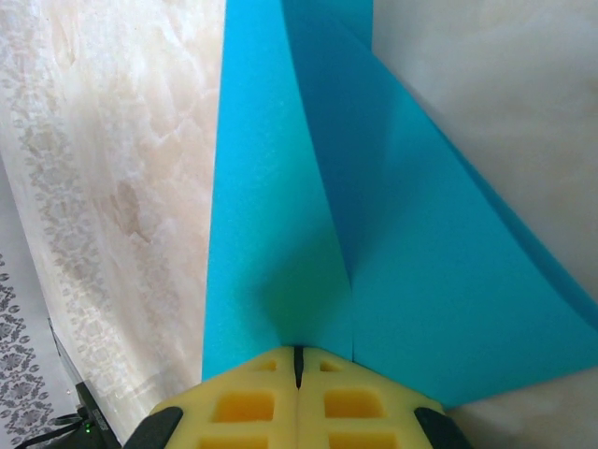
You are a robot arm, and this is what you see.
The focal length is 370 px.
How far is the point at (x=100, y=404) to the point at (x=23, y=409)? Give it in centimetres.

~35.3 cm

Depth to the point at (x=247, y=317), please. Give it in centimetres.

~9.7 cm

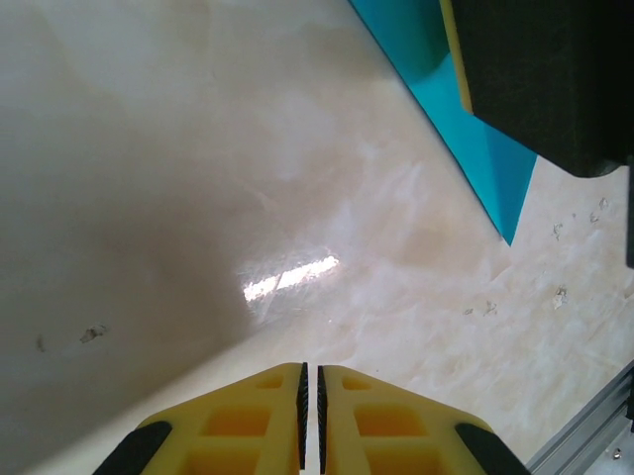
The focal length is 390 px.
How far is the point at (x=452, y=333) to the point at (x=245, y=349)? Give it in centimetres.

~9.2 cm

Depth to the point at (x=473, y=110), please. Give it in centimetres.

~10.4 cm

